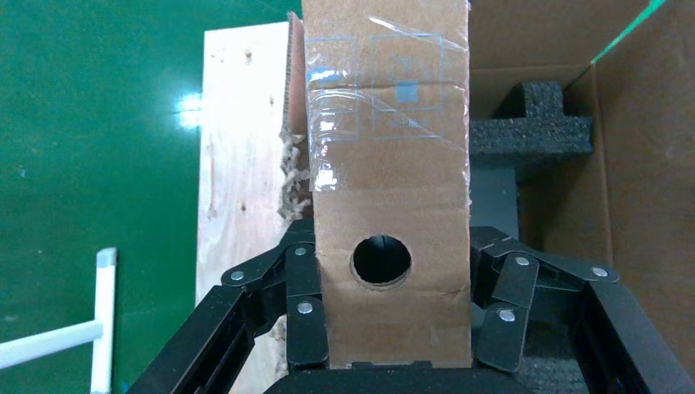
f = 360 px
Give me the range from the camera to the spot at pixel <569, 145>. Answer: I'd say 370 millimetres.
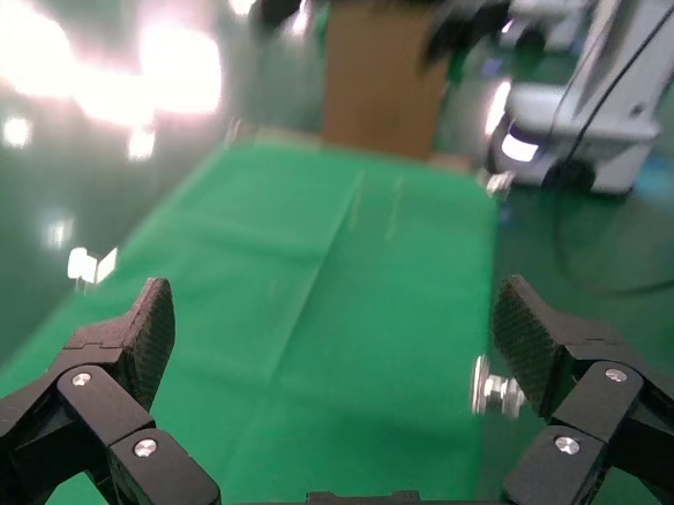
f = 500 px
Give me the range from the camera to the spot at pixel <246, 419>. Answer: I'd say 545 millimetres.
